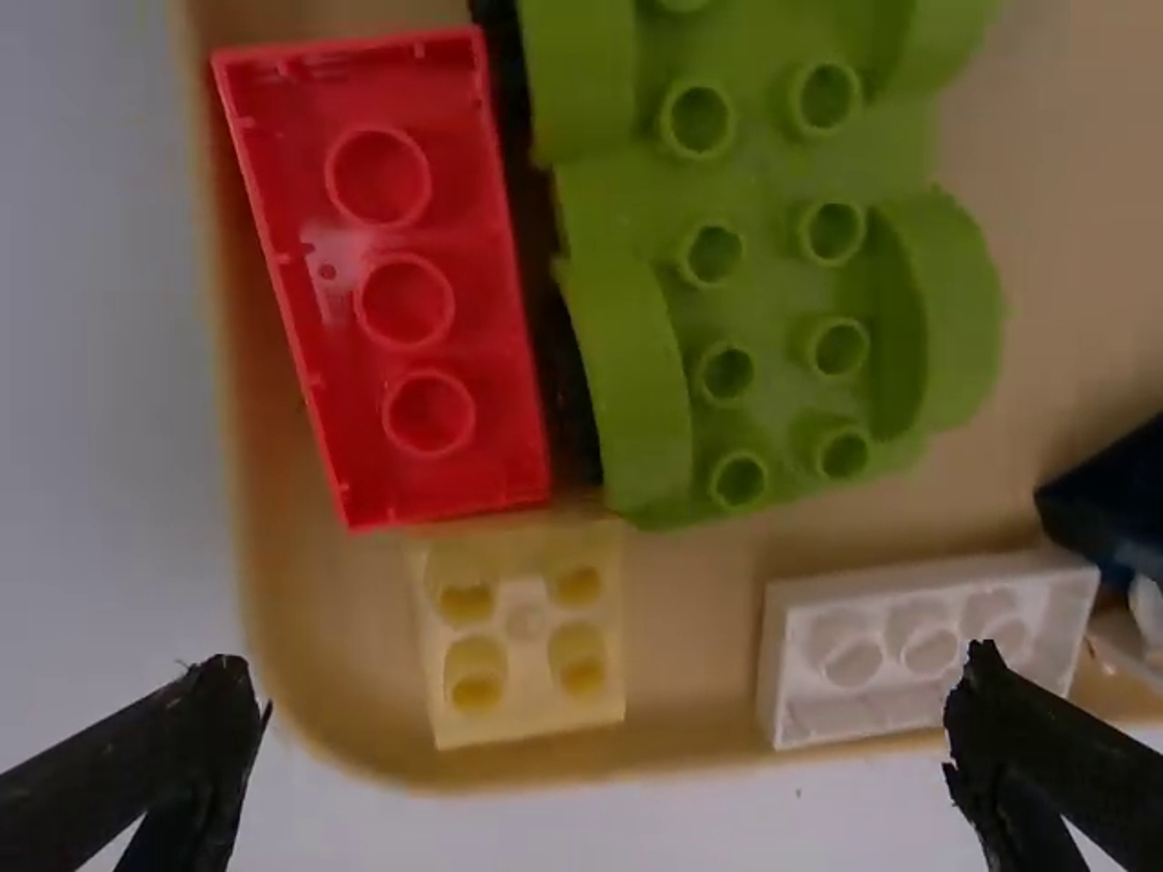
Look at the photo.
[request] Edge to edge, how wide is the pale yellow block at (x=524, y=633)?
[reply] ~3.2 cm
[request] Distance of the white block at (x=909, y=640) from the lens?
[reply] ~13.8 cm
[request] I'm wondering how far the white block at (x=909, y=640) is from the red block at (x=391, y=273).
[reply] ~11.6 cm
